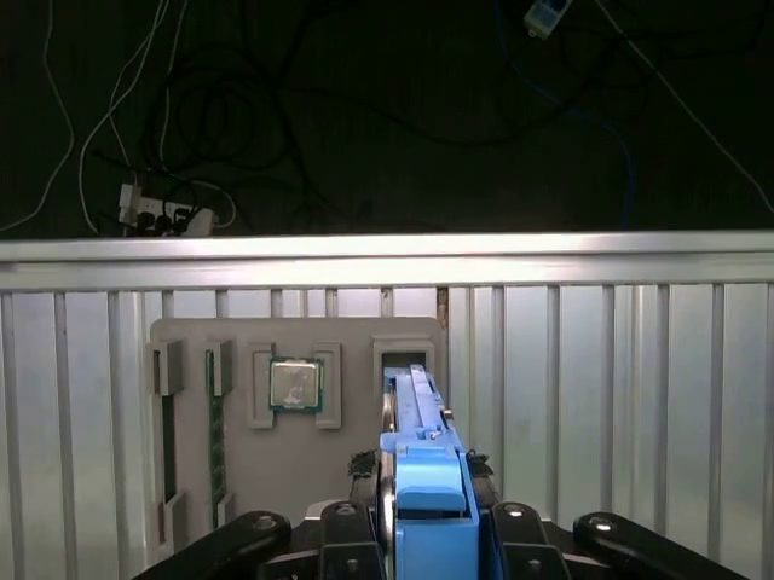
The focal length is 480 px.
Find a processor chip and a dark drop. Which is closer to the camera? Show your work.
Processor chip: pixel (293, 384), depth: about 32.4 cm
Dark drop: pixel (387, 120), depth: about 113.3 cm
Compare the depths: 32.4 < 113.3
Answer: processor chip
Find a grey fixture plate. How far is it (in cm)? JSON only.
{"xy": [308, 465], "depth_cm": 33.8}
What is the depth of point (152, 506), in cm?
32.2
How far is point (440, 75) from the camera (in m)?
1.12
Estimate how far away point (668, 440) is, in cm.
34.4
